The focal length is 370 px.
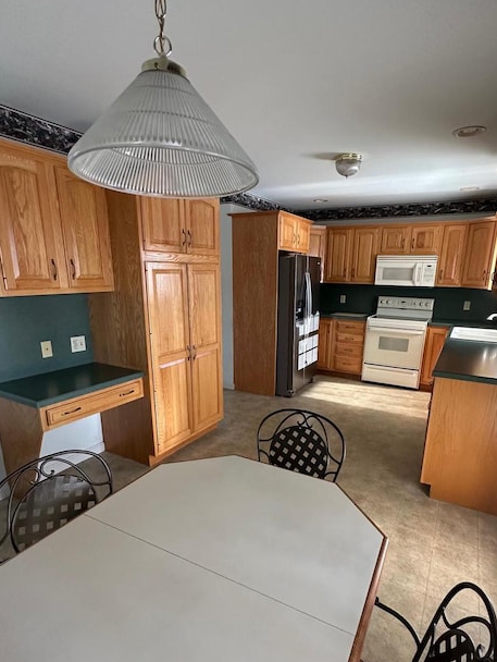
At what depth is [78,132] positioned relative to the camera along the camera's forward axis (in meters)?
2.81

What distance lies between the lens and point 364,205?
17.6ft

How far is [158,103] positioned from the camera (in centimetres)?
82

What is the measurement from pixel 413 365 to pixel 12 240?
179 inches

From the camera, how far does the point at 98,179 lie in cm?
108

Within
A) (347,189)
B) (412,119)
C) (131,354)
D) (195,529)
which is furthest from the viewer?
(347,189)

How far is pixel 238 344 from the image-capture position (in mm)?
4810

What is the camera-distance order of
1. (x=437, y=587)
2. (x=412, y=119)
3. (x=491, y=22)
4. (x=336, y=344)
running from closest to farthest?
(x=491, y=22)
(x=437, y=587)
(x=412, y=119)
(x=336, y=344)

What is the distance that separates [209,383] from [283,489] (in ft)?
6.99

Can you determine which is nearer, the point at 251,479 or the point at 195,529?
the point at 195,529

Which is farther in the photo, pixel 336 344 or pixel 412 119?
pixel 336 344

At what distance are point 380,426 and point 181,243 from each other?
2636 millimetres

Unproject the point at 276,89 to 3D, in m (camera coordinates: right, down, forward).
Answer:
(0.16, -1.22, 2.05)

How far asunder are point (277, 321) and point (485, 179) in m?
2.54

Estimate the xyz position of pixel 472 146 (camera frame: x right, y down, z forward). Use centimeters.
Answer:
(162, -130, 272)

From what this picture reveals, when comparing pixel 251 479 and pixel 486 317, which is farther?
pixel 486 317

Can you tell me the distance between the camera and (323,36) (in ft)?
5.18

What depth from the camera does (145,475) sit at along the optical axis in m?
1.57

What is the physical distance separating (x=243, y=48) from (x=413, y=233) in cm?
397

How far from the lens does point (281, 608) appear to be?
90 centimetres

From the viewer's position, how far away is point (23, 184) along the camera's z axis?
2.29 meters

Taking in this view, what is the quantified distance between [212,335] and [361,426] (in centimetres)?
181

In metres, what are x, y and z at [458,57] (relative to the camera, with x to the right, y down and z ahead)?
(0.90, -1.15, 1.66)
